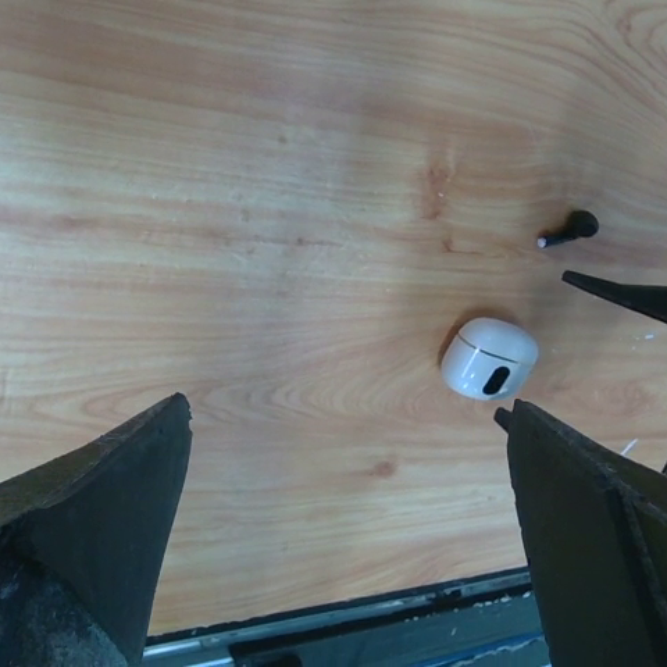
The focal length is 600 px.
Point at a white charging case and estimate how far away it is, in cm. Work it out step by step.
Location: (491, 357)
Edges: (468, 397), (509, 324)
Size in pixels = √((509 - 468)² + (397 - 324)²) = 84 px
True size ≈ 4.4 cm
Depth = focal length × true size / size in pixels = 600 × 4.4 / 84 = 31.4 cm
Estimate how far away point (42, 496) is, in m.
0.08
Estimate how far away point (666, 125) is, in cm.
31.3
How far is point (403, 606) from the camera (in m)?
0.45
